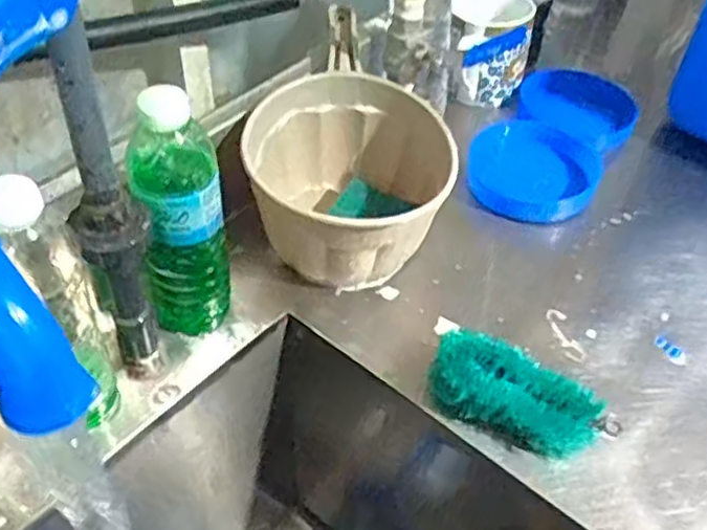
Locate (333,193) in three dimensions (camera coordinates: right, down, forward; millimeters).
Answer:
(-19, -68, 708)

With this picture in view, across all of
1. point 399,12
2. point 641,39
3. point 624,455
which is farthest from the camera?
point 641,39

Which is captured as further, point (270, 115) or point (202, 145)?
point (270, 115)

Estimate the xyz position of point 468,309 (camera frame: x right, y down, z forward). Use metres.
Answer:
(0.096, 0.037, 0.627)

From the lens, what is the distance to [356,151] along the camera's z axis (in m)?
0.697

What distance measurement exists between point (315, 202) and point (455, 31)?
235mm

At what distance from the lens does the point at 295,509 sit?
2.812 ft

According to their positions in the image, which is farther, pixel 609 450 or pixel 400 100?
pixel 400 100

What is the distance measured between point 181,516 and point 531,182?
0.524 m

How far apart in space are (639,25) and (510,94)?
36.4 cm

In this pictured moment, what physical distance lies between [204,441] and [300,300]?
30.7cm

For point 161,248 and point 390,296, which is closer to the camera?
point 161,248

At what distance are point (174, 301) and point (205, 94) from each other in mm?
241

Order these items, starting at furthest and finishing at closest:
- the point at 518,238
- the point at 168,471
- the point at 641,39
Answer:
1. the point at 641,39
2. the point at 168,471
3. the point at 518,238

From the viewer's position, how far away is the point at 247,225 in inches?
26.76

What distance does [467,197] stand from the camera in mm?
698

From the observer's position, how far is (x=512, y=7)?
2.715 ft

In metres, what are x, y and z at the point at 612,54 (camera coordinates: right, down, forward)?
(0.361, -0.293, 1.056)

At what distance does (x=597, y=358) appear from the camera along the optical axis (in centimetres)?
59.5

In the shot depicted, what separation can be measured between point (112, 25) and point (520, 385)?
0.410 meters

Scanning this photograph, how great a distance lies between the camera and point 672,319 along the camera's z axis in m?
0.626

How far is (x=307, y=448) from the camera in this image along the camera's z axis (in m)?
0.856

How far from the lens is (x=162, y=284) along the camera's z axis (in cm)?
55.2
